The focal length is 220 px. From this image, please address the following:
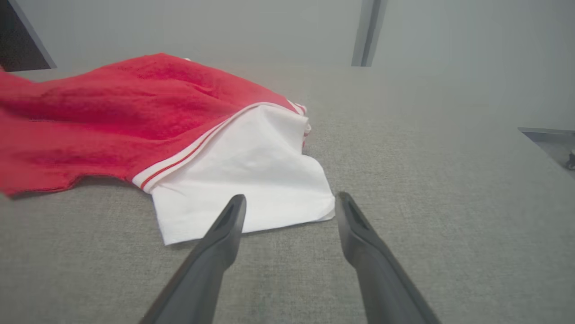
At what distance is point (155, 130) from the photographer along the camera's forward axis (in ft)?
0.646

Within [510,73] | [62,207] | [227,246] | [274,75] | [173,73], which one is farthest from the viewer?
[510,73]

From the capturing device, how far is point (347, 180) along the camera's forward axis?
0.617ft

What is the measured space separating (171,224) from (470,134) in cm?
30.7

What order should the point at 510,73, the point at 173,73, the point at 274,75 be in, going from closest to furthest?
the point at 173,73, the point at 274,75, the point at 510,73

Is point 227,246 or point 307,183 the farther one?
point 307,183

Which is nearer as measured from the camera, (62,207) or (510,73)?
(62,207)

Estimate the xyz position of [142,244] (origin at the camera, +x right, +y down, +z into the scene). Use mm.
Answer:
(-97, 57, 147)

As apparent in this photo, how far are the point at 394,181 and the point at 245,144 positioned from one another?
0.129m

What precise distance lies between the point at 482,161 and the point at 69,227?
0.356 meters

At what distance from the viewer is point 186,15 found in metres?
0.590

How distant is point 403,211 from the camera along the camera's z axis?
0.167 metres

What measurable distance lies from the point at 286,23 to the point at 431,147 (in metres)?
0.553

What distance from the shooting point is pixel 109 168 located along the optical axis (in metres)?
0.176

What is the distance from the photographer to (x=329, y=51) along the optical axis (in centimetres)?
66.2

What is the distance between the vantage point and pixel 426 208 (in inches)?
6.69

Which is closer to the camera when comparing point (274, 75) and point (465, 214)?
point (465, 214)

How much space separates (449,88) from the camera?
33.0 centimetres

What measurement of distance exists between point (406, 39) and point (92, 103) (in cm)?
76.5

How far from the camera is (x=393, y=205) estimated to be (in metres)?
0.171

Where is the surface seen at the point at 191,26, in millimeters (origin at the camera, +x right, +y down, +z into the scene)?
(-264, -375, 607)

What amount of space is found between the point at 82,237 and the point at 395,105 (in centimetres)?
33.6

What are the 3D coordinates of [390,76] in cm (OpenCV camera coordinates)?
(16.7, -13.5, 35.1)
